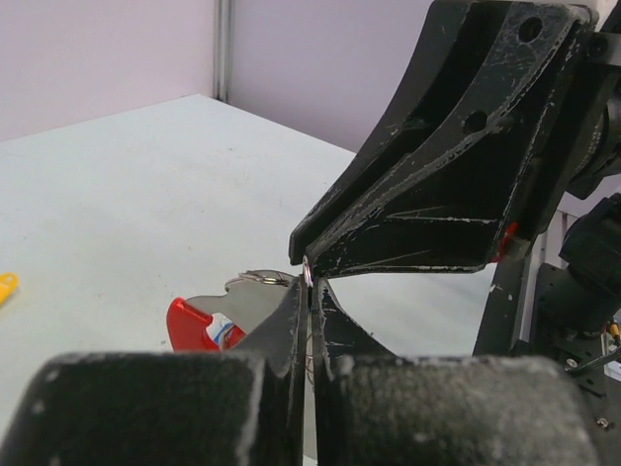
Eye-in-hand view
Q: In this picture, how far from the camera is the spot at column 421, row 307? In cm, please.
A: 43.5 cm
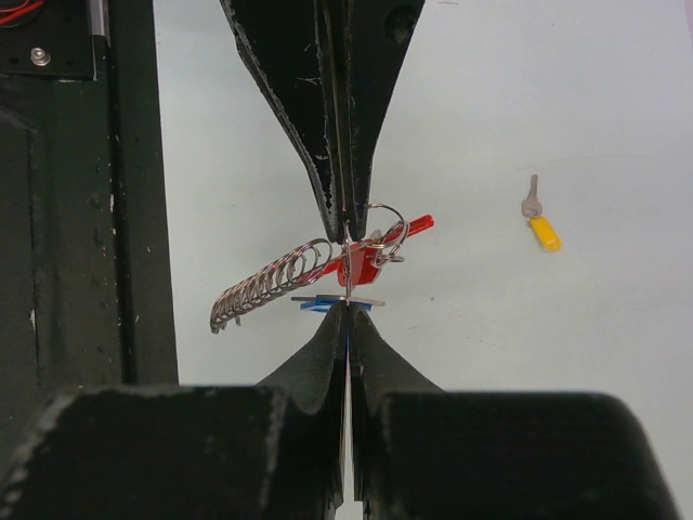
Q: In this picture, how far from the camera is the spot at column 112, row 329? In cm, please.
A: 35.0 cm
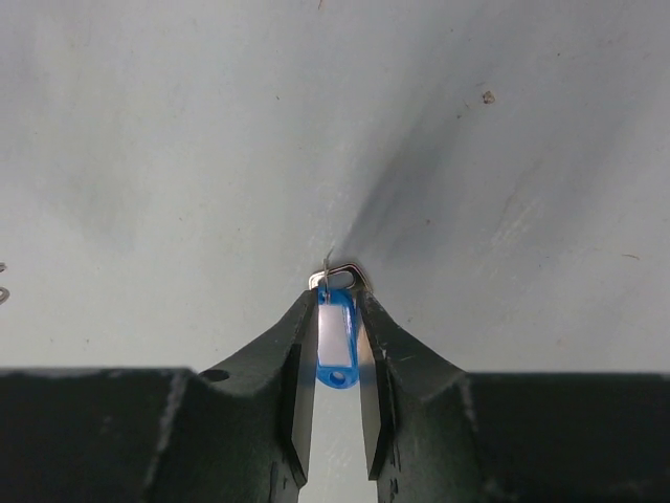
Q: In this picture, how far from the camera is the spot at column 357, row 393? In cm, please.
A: 18.2 cm
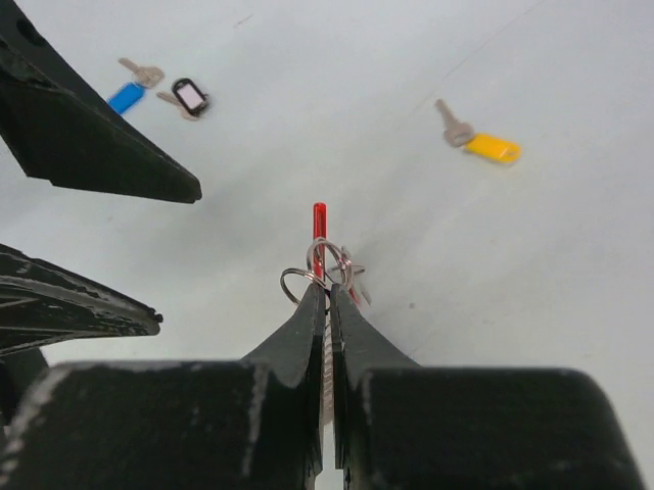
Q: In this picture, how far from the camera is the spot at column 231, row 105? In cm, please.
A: 37.7 cm
